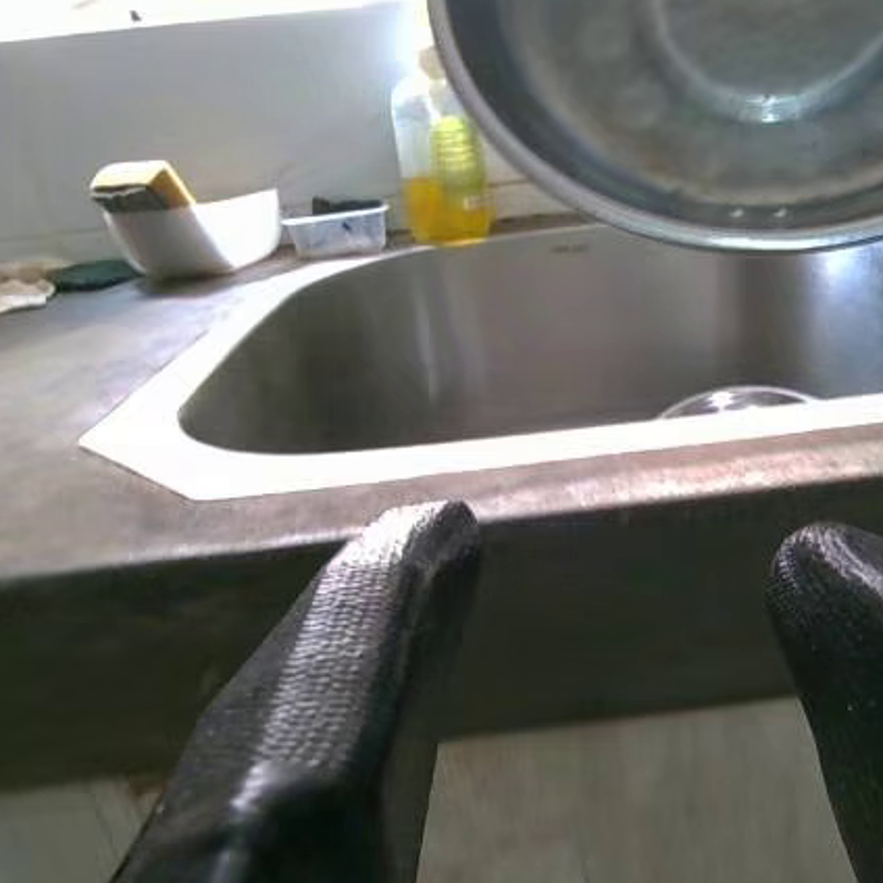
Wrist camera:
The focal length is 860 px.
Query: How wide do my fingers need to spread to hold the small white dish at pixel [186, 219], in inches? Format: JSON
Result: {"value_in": 2.1}
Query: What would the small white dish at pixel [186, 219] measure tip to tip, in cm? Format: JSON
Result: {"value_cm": 12.0}
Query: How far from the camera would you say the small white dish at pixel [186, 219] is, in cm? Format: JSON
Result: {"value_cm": 63.2}
